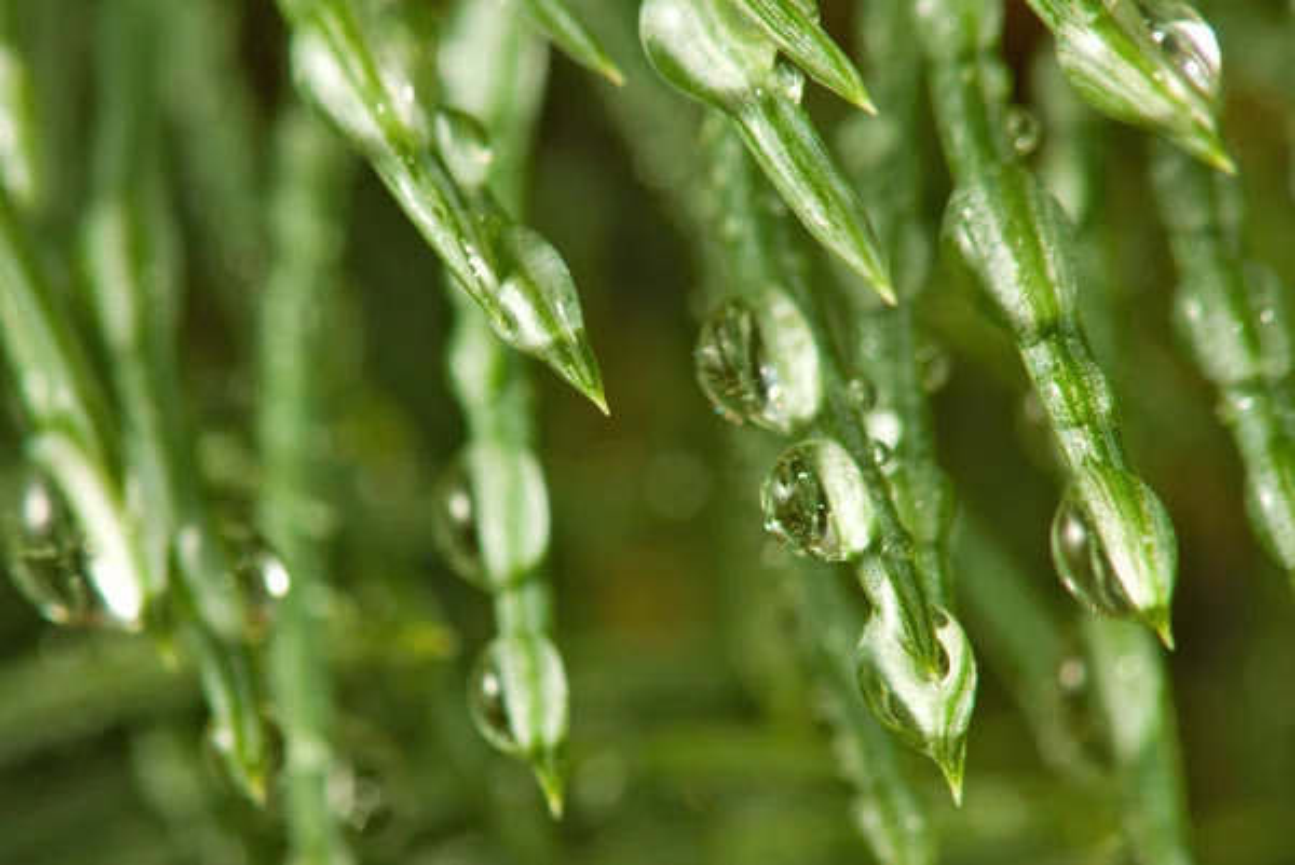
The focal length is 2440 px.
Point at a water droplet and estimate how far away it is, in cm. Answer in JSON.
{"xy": [920, 691], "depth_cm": 4.7}
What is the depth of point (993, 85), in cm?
5.2
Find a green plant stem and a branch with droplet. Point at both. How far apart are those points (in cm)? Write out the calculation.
Green plant stem: at (885, 555), depth ≈ 4.7 cm
Branch with droplet: at (832, 460), depth ≈ 4.8 cm
Gap in the image plane ≈ 0.2 cm
Depth gap = 4.8 - 4.7 = 0.1 cm
Distance = √(gap in the image plane² + depth gap²) = √(0.2² + 0.1²) = 0.2 cm
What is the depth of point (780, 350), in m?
0.051
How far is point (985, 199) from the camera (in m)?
0.049
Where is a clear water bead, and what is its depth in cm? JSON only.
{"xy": [760, 363], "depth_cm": 5.1}
